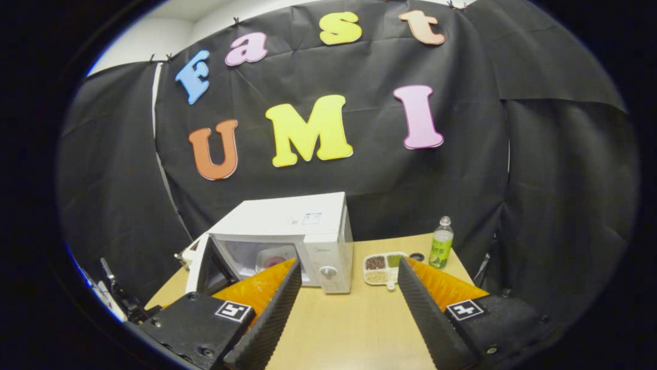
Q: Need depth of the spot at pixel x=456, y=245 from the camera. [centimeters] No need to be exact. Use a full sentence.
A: Looking through the camera, the spot at pixel x=456, y=245 is about 87 cm away.
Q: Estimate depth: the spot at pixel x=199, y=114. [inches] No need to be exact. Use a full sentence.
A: From where the picture was taken, the spot at pixel x=199, y=114 is about 31 in away.
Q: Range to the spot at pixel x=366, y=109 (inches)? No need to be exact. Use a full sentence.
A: Along the camera's viewing axis, the spot at pixel x=366, y=109 is 30 in out.
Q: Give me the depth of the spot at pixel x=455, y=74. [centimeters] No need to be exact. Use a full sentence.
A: The camera is separated from the spot at pixel x=455, y=74 by 61 cm.
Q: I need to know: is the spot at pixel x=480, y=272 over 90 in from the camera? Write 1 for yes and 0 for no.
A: 0
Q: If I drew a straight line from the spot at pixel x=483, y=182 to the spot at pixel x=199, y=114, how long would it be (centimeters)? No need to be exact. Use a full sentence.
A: The estimated distance from the spot at pixel x=199, y=114 to the spot at pixel x=483, y=182 is 148 cm.
